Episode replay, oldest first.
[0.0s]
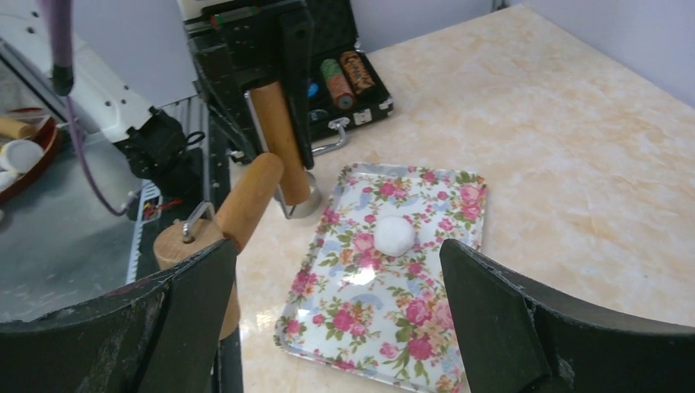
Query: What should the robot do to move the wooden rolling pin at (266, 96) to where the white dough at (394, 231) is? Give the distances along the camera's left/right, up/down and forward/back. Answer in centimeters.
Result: Right by 11.8 centimetres, down by 11.5 centimetres, forward by 19.4 centimetres.
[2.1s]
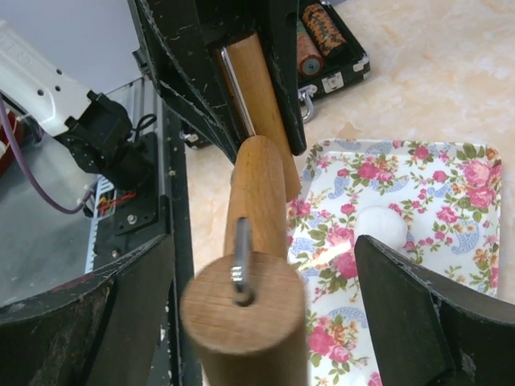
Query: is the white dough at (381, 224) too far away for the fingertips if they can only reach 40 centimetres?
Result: No.
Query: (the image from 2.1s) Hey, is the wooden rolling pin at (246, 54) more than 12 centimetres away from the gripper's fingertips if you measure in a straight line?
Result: No.
